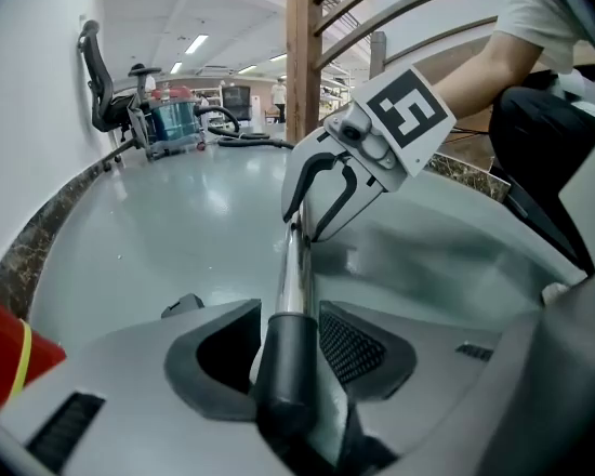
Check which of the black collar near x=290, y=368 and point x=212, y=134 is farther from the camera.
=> point x=212, y=134
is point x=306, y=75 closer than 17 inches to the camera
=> No.
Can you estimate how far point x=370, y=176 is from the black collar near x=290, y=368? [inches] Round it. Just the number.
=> 7
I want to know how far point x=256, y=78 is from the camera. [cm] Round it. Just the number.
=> 422
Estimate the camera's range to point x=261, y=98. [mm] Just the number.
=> 4759
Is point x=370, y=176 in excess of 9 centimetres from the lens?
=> Yes.
